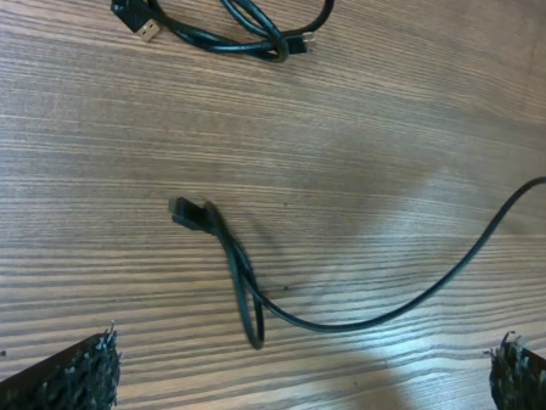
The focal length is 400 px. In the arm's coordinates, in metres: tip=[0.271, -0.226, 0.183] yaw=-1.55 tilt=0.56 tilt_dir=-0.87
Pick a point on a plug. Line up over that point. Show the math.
Plug: pixel (138, 20)
Going straight down, the gripper lands at: (184, 237)
Error right in the image ≈ -0.026 m
Error up in the image ≈ 0.132 m
Image right, in the arm's axes = (cos(yaw), sin(yaw)) = (cos(-1.55), sin(-1.55)) = (0.021, -1.000)
Image up, in the arm's axes = (-sin(yaw), cos(yaw)) = (1.000, 0.021)
Move = error right * image right + error up * image up = -0.026 * (0.021, -1.000) + 0.132 * (1.000, 0.021) = (0.131, 0.029) m
New position = tip + move = (0.271, -0.226) + (0.131, 0.029) = (0.402, -0.197) m
Distance to move = sqrt(0.131^2 + 0.029^2) = 0.134 m
Lined up before moving (within 0.02 m)? 0.134 >= 0.02, so no
